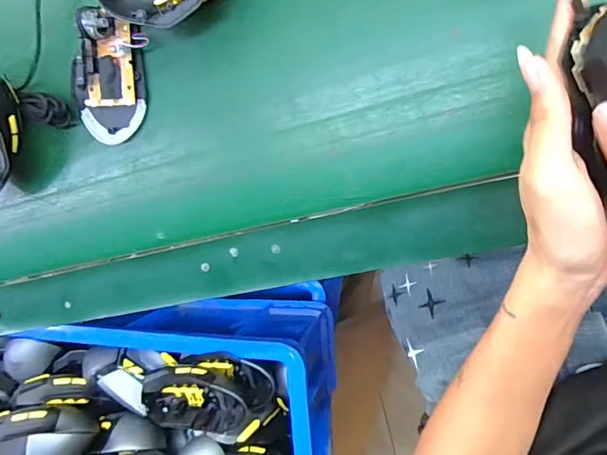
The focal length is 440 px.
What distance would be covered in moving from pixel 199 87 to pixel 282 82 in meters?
0.072

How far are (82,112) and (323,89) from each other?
217 millimetres

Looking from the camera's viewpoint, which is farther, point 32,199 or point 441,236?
point 32,199

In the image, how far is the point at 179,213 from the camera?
39.5cm

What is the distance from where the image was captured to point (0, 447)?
515 mm

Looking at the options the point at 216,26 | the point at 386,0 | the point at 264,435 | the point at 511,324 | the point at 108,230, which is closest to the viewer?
the point at 511,324

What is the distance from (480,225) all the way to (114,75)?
32.0 cm

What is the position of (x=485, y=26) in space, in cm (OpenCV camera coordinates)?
(12.7, -14.1, 28.1)

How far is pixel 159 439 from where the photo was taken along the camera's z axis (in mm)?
525

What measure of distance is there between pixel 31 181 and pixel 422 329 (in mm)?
397

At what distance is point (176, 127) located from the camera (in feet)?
1.243

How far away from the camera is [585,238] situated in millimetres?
198

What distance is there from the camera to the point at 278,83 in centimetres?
33.9

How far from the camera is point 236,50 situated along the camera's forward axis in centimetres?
34.4

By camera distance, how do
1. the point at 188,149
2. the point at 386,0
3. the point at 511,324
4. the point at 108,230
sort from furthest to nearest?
the point at 108,230, the point at 188,149, the point at 386,0, the point at 511,324

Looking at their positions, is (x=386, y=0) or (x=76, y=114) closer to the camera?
(x=386, y=0)

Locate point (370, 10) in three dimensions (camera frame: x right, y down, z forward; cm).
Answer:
(4.9, -16.0, 30.6)

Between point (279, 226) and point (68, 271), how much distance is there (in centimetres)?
22.2

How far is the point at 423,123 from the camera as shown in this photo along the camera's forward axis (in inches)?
12.04

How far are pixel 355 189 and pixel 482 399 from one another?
167mm

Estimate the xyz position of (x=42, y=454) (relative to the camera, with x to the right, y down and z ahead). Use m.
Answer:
(-0.246, 0.215, 0.478)

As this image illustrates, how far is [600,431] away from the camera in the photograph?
0.294 metres
